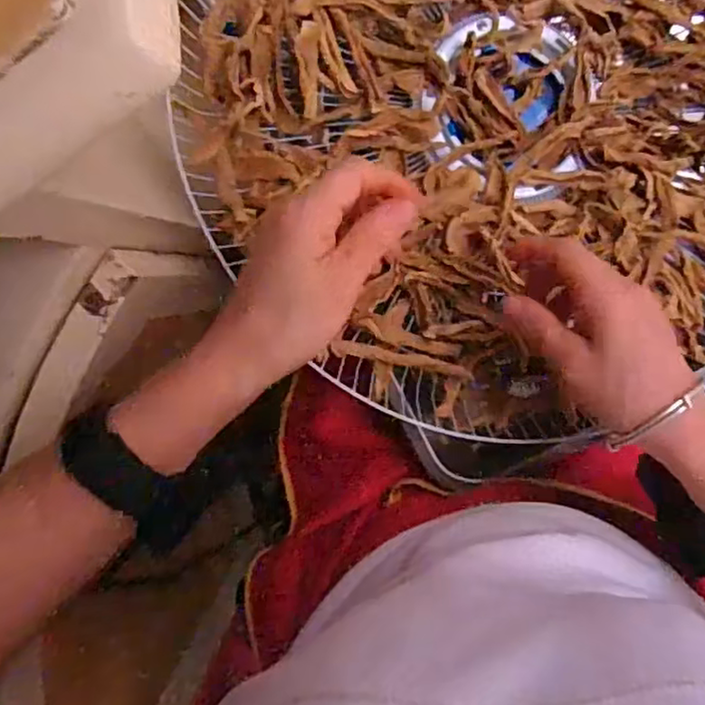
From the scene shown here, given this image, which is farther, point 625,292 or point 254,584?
point 254,584

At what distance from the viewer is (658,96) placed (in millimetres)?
421

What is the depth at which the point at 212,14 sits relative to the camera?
0.378m

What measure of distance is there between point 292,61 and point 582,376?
260mm

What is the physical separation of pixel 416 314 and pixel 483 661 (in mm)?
240

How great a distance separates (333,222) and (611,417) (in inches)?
6.54

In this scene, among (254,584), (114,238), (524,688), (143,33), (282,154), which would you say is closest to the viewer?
(143,33)

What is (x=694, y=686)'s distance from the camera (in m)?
0.179

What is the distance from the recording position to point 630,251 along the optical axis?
41.5 centimetres

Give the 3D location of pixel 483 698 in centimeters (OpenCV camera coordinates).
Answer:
(3.8, 9.5, 19.0)

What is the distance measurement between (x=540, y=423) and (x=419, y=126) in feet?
0.667

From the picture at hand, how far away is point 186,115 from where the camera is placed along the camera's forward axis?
37.2 centimetres

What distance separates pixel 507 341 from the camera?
0.409 m

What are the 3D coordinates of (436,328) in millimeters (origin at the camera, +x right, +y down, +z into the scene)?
(54, -17, 402)

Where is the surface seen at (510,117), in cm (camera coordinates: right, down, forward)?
(10.8, -16.2, 42.0)

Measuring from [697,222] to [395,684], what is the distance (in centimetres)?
37.4

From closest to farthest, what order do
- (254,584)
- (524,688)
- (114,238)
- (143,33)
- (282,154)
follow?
(143,33)
(524,688)
(114,238)
(282,154)
(254,584)

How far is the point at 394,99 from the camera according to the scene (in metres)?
0.406

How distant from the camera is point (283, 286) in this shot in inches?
11.31

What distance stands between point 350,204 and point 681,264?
10.18 inches

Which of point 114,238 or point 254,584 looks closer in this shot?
point 114,238

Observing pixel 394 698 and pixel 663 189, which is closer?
pixel 394 698

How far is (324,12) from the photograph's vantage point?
39.0 centimetres
